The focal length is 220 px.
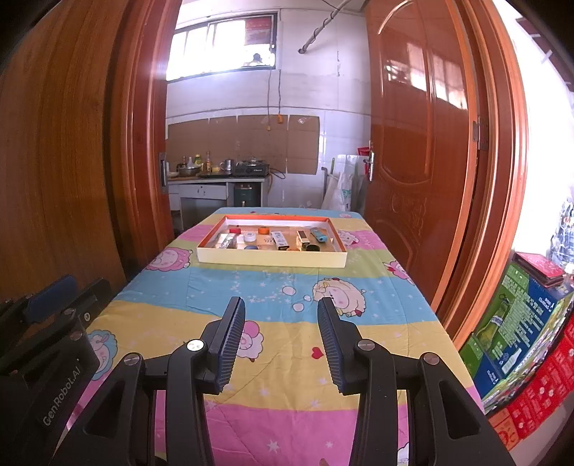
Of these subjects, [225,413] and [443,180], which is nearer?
[225,413]

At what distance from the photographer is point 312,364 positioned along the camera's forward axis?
22.3cm

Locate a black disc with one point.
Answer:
(312, 247)

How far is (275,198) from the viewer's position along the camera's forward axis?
238.2 cm

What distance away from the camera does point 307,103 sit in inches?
79.08

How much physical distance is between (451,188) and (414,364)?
26.73 inches

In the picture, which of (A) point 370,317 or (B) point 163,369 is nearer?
(B) point 163,369

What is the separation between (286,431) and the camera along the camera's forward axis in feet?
0.478

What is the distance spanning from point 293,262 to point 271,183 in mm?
1966

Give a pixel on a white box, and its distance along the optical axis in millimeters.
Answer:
(280, 239), 508 millimeters

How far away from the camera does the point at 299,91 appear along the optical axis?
6.415 ft

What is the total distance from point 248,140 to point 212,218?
183.1cm

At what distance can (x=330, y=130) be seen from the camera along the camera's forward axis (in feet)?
6.936

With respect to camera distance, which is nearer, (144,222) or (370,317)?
(370,317)

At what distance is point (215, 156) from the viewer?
2266 millimetres

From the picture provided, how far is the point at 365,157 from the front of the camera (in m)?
1.761

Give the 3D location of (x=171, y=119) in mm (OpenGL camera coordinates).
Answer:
(-1337, 1515, -2093)

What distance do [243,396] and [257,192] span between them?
1963mm

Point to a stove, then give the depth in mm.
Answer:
[250,167], 1831 mm

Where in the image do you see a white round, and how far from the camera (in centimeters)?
(250, 236), 51.6 centimeters

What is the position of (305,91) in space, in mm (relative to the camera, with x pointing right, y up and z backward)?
(243, 1658, -1953)
